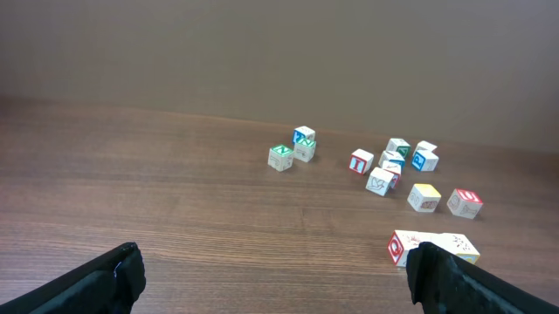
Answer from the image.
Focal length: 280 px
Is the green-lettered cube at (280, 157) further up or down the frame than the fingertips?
up
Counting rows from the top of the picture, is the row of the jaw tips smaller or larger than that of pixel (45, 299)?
smaller
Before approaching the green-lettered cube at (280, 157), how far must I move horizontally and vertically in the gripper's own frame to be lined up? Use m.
right 0.002 metres; down 0.125 metres
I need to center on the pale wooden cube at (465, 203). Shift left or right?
right
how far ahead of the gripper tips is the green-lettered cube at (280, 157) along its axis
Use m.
roughly 0.332 metres
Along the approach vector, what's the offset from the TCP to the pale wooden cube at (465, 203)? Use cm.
roughly 26.8 centimetres
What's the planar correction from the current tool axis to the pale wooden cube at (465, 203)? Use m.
right 0.270 metres; down 0.168 metres
